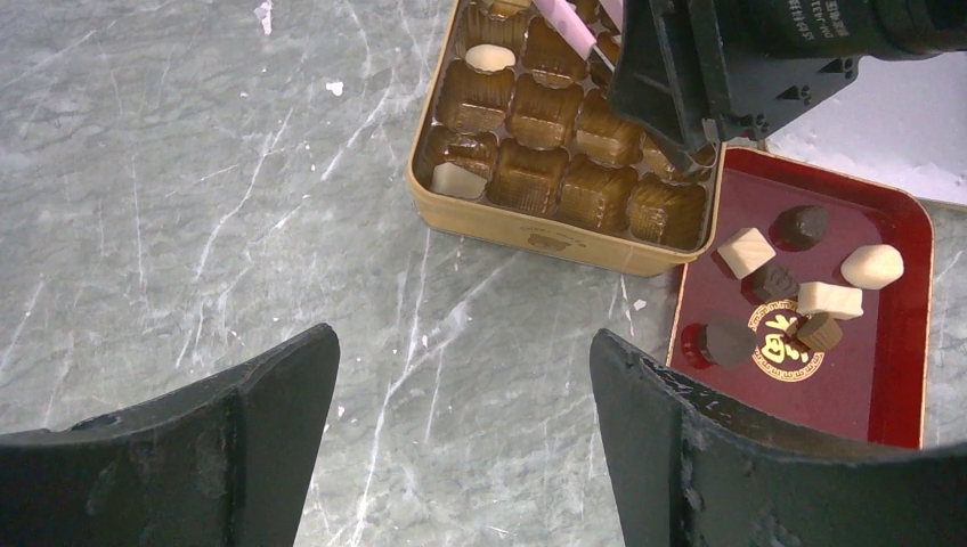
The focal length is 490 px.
From the camera's view, which side of the gripper is the cream block at <823, 299> not on, right or left?
A) left B) right
A)
Should a stitched panorama frame go on the left or right edge to reveal more space on the side of the gripper opposite the cream block at <823, 299>?
A) left B) right
A)
